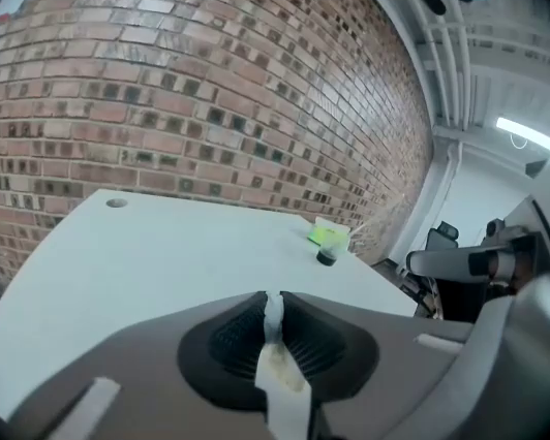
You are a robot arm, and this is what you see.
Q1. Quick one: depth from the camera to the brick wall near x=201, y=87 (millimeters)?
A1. Approximately 334 millimeters.

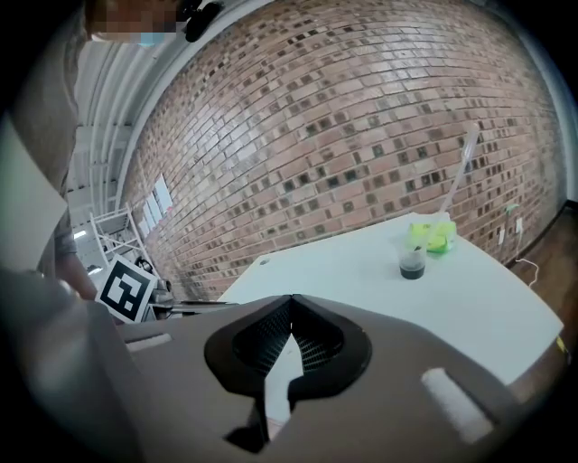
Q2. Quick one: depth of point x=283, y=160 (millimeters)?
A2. Approximately 556 millimeters.

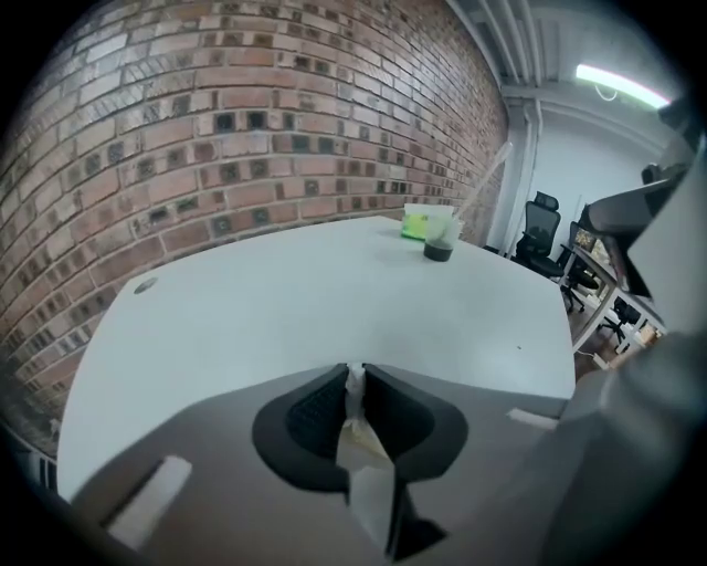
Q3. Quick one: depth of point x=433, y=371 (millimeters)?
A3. Approximately 116 millimeters.

